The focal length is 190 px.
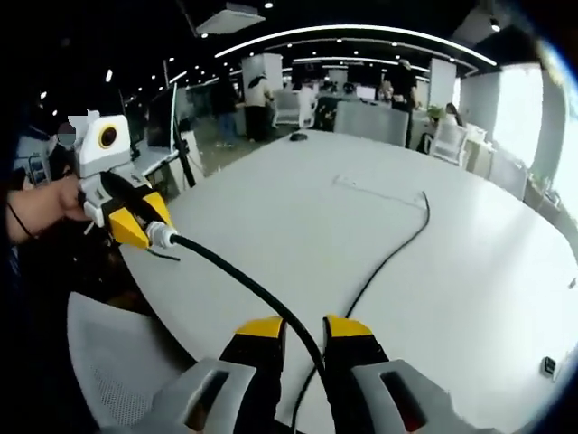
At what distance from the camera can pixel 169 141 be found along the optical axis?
0.479 meters

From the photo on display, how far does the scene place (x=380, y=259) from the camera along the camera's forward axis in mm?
352

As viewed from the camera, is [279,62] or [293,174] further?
[279,62]

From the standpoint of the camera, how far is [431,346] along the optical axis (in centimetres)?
20.3

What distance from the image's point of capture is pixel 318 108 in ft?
8.275

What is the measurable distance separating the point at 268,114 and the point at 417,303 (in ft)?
12.028

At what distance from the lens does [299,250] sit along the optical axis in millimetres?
380

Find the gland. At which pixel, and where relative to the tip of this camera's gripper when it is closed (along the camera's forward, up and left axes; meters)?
(163, 237), offset (0.000, 0.052, 0.111)

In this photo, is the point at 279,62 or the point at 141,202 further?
the point at 279,62

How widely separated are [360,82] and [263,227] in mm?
3738

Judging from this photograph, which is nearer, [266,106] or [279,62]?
[266,106]

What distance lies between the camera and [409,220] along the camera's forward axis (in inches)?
17.21

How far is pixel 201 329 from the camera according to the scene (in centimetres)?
25.0

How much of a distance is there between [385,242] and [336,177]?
302mm

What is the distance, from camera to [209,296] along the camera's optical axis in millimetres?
299

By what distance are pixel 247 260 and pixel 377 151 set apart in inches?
31.46

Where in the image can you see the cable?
(247,282)

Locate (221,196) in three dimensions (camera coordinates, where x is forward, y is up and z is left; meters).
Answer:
(0.548, 0.086, 0.233)

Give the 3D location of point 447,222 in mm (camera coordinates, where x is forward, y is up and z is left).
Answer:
(421, 5, -423)
